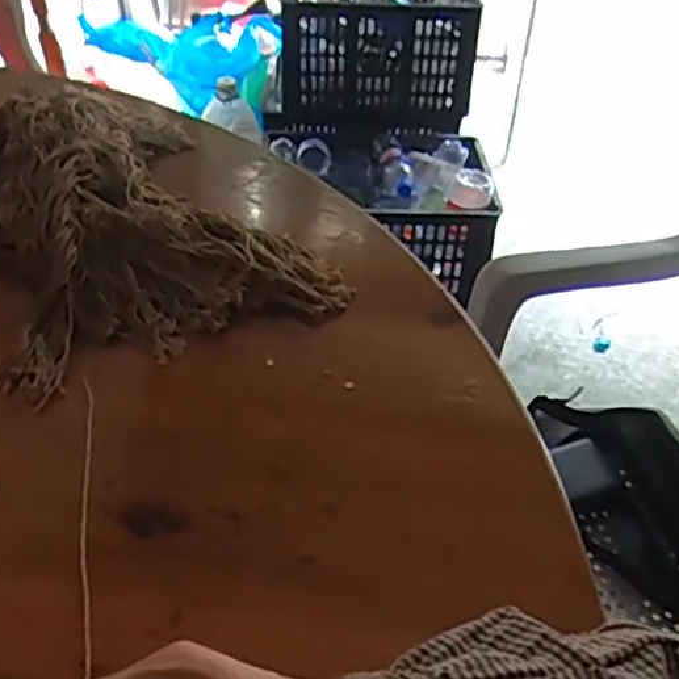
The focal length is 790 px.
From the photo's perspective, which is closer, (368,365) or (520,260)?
(368,365)

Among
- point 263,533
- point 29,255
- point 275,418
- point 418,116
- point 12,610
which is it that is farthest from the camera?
point 418,116

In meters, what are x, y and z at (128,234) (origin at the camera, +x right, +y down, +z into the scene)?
(-0.148, -0.073, 0.550)

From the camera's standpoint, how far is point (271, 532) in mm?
418

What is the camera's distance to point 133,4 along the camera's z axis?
98.78 inches

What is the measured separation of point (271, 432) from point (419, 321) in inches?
5.58

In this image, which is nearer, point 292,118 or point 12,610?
point 12,610

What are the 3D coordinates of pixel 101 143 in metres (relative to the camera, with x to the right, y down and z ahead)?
(-0.186, -0.153, 0.614)

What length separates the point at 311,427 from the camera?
0.474 metres

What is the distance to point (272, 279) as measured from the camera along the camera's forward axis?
0.552 metres

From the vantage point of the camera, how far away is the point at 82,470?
441 mm

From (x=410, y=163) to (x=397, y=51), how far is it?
0.245m

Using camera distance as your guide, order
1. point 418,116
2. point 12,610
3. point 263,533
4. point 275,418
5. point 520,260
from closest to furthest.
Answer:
point 12,610
point 263,533
point 275,418
point 520,260
point 418,116

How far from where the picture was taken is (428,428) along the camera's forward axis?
1.566 ft

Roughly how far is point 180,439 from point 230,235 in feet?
0.591

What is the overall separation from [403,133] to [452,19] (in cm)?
25.1

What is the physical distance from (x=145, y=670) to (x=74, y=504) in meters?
0.229

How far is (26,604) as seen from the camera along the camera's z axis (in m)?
0.380

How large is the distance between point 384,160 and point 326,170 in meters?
0.141

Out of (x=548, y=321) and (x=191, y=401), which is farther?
(x=548, y=321)

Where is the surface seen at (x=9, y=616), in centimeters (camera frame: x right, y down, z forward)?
(-15.5, 13.1, 37.5)

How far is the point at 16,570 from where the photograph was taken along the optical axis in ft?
1.294

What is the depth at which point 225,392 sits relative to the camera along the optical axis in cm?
49.2
